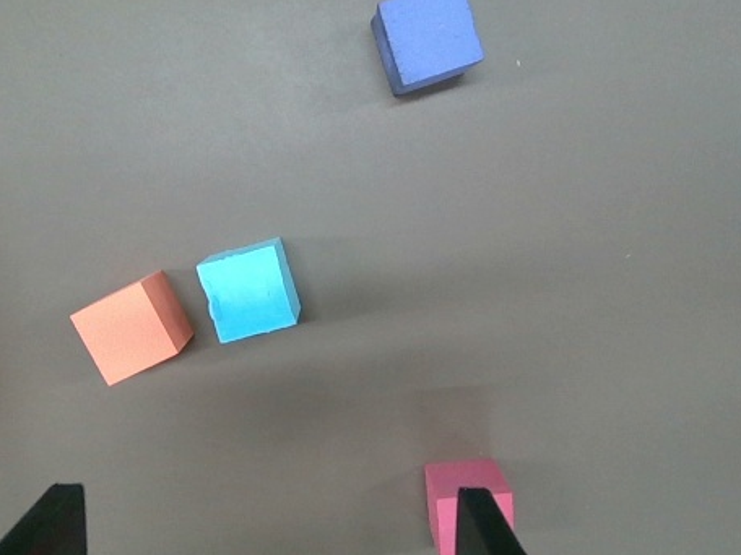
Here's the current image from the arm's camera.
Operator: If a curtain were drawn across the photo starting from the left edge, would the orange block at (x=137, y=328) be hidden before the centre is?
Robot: yes
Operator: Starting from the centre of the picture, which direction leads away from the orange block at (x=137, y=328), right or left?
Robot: right
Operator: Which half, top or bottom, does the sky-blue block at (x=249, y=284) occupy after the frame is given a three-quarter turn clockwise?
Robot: bottom
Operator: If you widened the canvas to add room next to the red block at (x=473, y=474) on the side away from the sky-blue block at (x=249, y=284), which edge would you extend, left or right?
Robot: right
